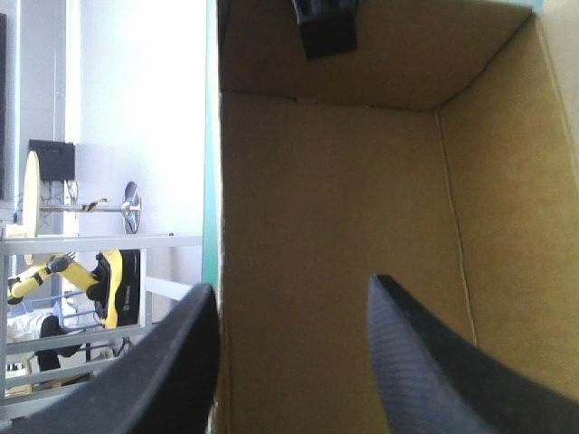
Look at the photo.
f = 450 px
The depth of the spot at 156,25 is 3.2 m.
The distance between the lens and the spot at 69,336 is 2.5 m.
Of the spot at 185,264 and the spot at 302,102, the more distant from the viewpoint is the spot at 185,264.
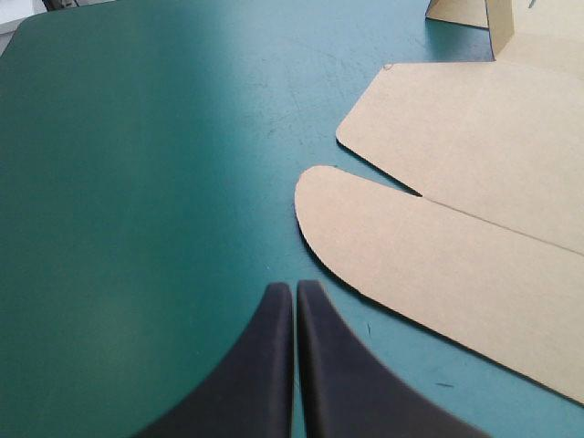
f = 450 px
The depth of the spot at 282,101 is 0.5 m.
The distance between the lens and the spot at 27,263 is 0.3 m.
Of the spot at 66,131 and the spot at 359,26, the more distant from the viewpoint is the spot at 359,26.
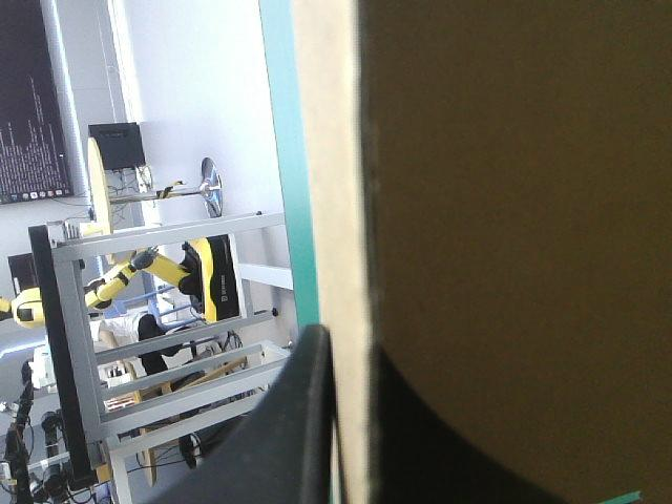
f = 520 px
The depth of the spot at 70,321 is 1.6 m.
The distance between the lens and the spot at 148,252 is 3.1 m.
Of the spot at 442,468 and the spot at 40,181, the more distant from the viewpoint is the spot at 40,181.
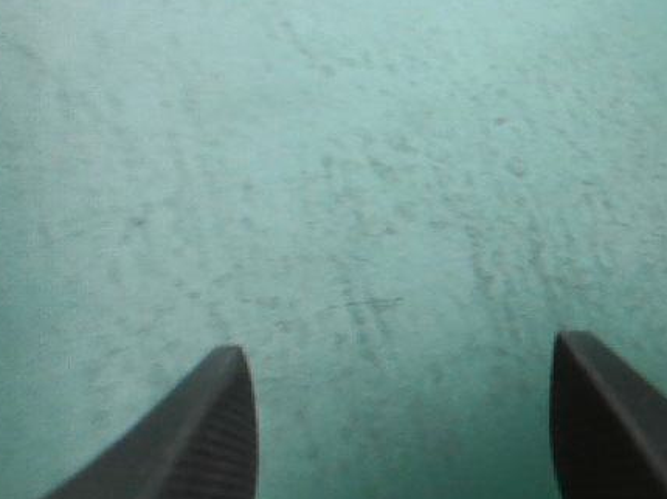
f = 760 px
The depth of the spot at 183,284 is 0.3 m.
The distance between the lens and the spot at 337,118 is 0.3 m.
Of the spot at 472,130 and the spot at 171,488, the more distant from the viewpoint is the spot at 472,130.
